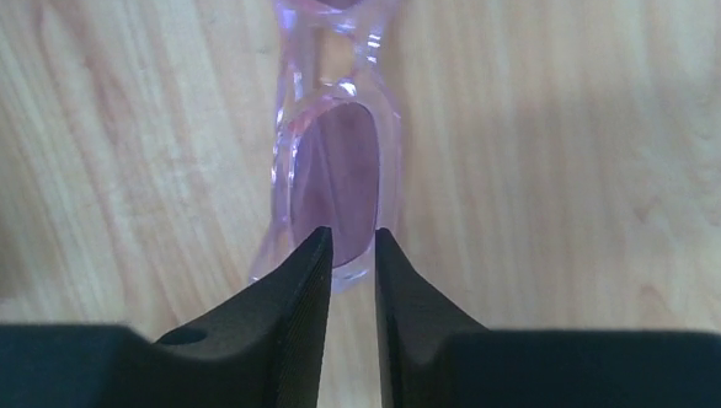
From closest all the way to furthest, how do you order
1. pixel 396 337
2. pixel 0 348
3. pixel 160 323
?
1. pixel 0 348
2. pixel 396 337
3. pixel 160 323

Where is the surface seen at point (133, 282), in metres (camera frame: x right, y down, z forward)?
(-0.078, 0.027, 0.184)

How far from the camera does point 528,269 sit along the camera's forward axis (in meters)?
0.19

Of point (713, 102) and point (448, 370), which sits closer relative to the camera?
point (448, 370)

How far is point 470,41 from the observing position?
0.16 m

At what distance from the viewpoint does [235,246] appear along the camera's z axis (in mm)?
181

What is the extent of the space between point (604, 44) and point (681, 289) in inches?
3.70

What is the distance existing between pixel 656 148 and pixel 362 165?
0.10 metres

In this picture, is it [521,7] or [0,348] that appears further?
[521,7]

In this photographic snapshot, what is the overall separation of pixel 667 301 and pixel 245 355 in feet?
0.59

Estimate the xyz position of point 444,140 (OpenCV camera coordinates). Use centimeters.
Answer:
(2.8, -2.1, 17.1)

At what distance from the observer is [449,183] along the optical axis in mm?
176

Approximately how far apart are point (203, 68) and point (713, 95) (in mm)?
165

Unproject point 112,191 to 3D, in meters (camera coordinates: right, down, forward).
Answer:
(-0.081, -0.004, 0.174)

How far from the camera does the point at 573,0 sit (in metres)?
0.16

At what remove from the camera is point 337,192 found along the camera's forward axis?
0.17 metres

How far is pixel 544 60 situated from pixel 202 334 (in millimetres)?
135

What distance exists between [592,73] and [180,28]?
0.13 m

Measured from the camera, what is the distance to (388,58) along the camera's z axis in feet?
0.53

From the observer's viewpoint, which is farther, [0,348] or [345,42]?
[345,42]

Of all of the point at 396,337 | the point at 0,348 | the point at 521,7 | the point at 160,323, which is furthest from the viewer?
the point at 160,323

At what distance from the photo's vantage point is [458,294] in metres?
0.19

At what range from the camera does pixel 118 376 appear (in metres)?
0.04
